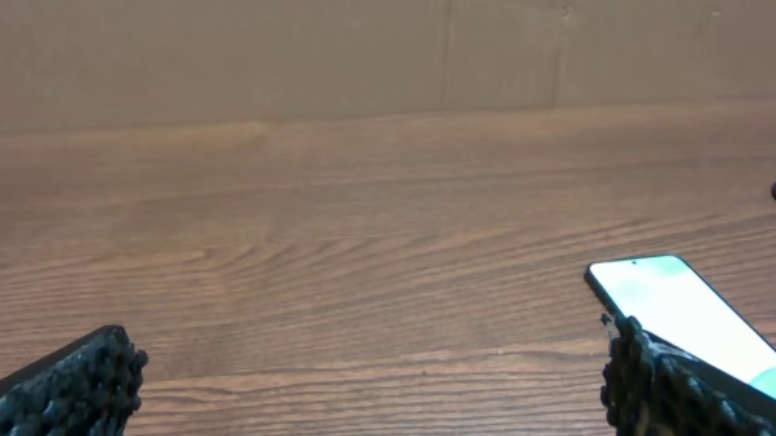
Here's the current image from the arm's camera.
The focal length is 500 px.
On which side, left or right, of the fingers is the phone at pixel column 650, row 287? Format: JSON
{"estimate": "right"}

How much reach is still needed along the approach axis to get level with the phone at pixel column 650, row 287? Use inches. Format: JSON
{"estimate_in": 8.0}

